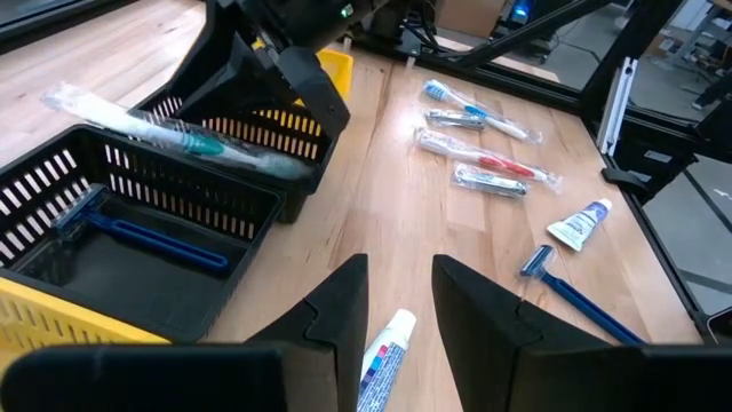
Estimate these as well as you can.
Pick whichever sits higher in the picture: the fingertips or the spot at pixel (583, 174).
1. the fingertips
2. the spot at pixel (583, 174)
2

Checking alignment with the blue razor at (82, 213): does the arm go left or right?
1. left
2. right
1

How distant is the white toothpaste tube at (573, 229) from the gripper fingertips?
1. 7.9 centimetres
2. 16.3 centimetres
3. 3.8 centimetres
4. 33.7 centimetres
4

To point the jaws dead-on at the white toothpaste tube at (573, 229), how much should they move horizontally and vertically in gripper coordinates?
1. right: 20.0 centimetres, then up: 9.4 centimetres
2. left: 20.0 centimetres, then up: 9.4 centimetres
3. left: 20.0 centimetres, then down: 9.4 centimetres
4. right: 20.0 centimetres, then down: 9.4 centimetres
4

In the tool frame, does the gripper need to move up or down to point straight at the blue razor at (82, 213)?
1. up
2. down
2

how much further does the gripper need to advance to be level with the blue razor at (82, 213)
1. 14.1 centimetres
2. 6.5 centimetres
1

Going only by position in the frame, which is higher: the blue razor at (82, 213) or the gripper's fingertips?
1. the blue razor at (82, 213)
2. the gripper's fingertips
1

